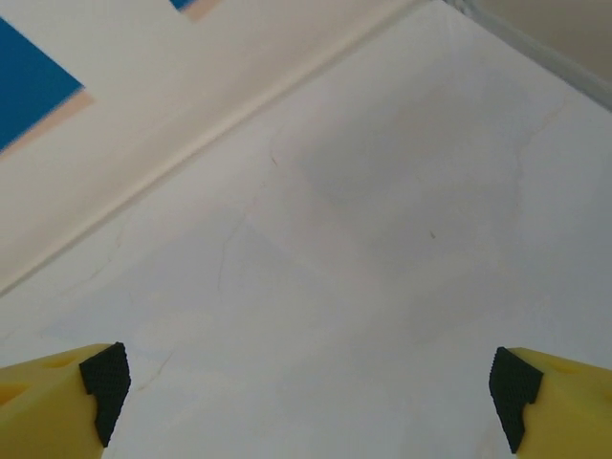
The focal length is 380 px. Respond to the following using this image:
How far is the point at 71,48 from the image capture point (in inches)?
14.23

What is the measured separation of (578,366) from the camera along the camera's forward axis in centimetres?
7.8

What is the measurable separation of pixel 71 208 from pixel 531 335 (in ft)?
1.75

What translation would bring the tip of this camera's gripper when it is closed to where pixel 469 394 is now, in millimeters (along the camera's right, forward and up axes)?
(101, 137, -69)

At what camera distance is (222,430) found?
0.941 feet

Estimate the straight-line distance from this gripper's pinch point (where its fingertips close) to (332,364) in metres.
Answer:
0.19

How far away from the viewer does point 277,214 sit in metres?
0.36

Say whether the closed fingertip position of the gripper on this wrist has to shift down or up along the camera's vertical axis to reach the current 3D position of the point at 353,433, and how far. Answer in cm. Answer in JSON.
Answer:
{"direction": "down", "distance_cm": 10.3}

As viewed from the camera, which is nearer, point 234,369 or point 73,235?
point 234,369

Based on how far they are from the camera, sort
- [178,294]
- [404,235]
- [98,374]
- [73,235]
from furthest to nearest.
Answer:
[73,235] → [178,294] → [404,235] → [98,374]

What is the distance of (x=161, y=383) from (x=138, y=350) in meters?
0.05

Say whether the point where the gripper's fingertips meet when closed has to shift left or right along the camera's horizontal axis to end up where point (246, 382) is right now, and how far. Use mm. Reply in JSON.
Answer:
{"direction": "left", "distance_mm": 47}

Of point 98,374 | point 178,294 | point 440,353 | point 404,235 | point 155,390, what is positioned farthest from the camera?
point 178,294

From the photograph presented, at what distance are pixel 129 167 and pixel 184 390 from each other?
0.983 ft

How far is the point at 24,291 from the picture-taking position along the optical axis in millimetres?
481

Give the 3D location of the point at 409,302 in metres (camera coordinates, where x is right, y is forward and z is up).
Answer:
(0.077, 0.270, -0.054)

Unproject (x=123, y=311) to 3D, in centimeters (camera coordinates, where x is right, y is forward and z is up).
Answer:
(-18.6, 38.7, -8.6)

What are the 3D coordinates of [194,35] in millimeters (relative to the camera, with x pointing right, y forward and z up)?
(-115, 394, 204)

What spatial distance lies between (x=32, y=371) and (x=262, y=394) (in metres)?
0.23

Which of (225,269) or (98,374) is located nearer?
(98,374)

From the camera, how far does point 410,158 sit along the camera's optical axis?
32.2cm

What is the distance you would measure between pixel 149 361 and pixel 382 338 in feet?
0.71

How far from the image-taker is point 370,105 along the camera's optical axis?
0.37m

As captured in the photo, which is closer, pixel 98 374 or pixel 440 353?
pixel 98 374

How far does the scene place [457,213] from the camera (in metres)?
0.28

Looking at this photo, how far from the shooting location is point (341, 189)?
13.33 inches

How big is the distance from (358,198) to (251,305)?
5.15 inches
